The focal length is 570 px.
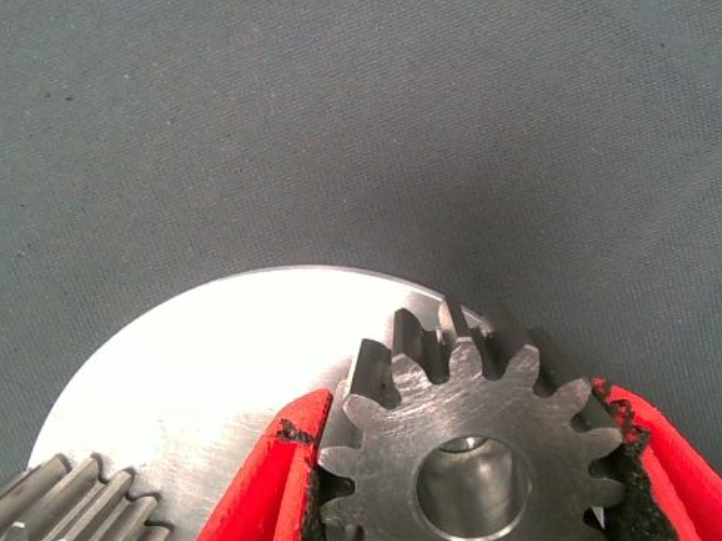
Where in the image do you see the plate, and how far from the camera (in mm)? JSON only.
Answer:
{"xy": [184, 379], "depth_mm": 127}

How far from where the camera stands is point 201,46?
0.394ft

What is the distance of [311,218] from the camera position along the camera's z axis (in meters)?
0.126

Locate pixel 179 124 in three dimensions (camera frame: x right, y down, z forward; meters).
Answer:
(-0.038, -0.031, 0.123)

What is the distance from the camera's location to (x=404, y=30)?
0.118m

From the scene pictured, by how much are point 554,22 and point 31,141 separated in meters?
0.114

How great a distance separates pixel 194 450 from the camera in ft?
0.424

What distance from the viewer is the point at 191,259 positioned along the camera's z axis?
12.9 cm

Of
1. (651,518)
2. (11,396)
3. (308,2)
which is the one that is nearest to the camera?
(651,518)

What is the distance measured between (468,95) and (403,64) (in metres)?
0.015

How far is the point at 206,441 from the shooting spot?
0.423 feet

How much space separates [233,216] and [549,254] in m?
0.071

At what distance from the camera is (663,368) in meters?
0.129

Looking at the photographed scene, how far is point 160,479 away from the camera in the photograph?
13.1 centimetres

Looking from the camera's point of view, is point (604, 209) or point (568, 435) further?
point (604, 209)

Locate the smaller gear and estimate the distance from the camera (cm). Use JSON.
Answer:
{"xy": [471, 482], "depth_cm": 8.0}

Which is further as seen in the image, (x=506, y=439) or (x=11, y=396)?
(x=11, y=396)

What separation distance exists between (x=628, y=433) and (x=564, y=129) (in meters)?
0.070

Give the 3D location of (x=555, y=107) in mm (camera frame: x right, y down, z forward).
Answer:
(42, -36, 119)
